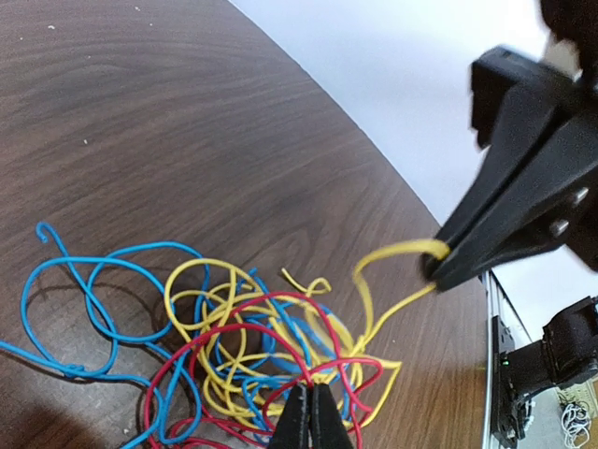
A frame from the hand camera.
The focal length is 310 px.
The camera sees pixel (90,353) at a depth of 100 mm.
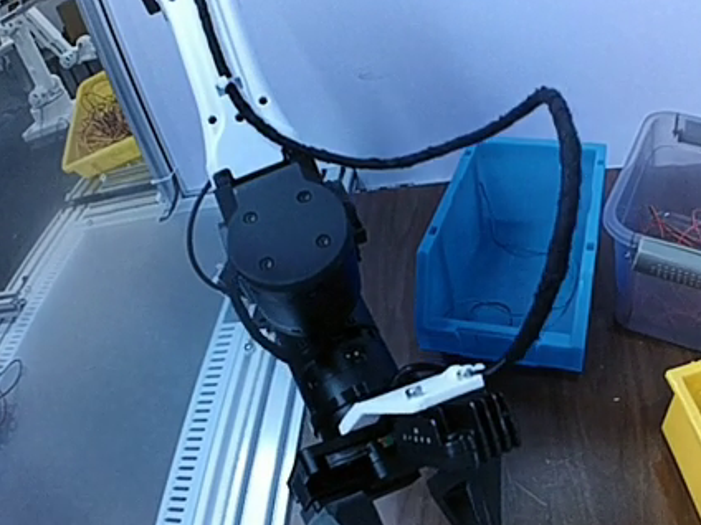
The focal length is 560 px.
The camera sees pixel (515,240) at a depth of 623 mm.
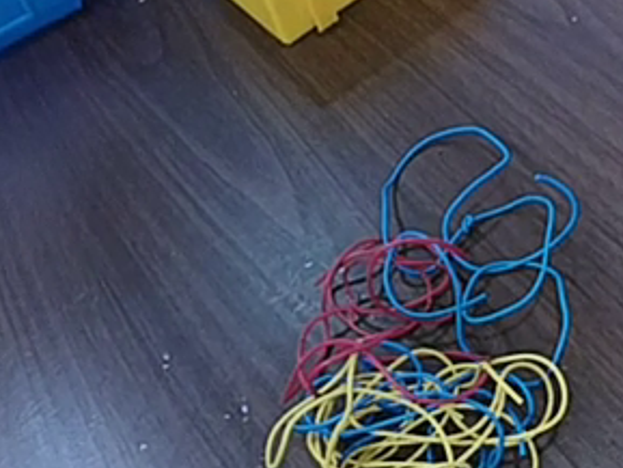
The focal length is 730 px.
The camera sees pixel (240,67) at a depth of 422 mm.
